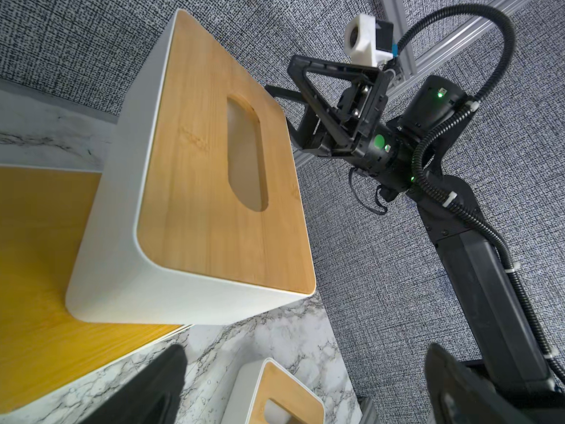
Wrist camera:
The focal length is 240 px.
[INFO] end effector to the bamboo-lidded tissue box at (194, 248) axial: 27 mm
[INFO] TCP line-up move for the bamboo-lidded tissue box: left: 46 mm and up: 29 mm
